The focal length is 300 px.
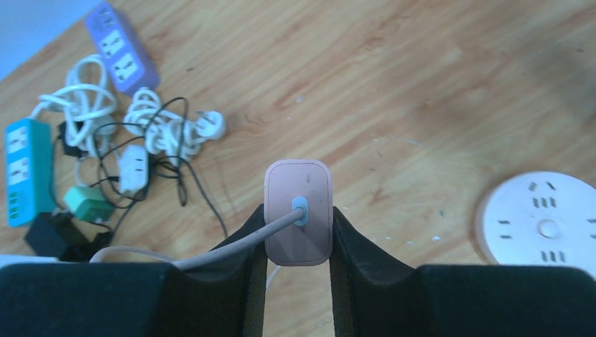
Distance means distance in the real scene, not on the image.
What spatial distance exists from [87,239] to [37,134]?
18.3 cm

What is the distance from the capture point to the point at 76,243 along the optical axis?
1.284ft

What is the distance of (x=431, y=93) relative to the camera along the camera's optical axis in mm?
332

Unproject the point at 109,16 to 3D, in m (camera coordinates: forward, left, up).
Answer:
(0.439, 0.284, 0.227)

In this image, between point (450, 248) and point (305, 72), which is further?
point (305, 72)

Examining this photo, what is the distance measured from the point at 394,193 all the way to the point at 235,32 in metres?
0.300

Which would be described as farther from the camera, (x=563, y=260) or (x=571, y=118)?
(x=571, y=118)

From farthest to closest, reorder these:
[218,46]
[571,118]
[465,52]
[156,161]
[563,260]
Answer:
[218,46]
[156,161]
[465,52]
[571,118]
[563,260]

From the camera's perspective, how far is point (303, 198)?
0.388ft

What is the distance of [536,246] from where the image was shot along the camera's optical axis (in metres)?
0.257

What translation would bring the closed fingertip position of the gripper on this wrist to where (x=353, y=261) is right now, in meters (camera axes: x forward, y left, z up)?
(-0.072, -0.014, -0.005)

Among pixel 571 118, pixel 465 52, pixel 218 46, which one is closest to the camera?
pixel 571 118

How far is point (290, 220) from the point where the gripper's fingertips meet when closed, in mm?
41

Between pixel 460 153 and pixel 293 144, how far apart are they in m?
0.182

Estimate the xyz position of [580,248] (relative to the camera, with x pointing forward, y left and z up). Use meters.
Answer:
(0.248, -0.230, -0.064)

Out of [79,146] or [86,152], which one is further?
[86,152]

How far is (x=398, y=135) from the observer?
333mm

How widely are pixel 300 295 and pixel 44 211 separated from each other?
37.8 cm

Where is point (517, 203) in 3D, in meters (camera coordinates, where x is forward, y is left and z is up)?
(0.266, -0.190, -0.028)

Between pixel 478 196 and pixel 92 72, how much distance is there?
1.842 ft

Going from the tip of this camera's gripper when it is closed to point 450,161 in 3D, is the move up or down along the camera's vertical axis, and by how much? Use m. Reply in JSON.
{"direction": "up", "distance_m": 0.029}

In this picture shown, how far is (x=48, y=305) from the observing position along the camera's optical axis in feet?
0.104

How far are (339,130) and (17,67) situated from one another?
1.890ft

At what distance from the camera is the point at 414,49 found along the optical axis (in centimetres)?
34.5

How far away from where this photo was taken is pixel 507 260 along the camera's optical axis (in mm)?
260

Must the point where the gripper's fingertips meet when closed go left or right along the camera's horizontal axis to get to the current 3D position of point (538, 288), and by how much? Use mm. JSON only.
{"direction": "right", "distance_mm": 26}

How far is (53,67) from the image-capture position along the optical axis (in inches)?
19.52
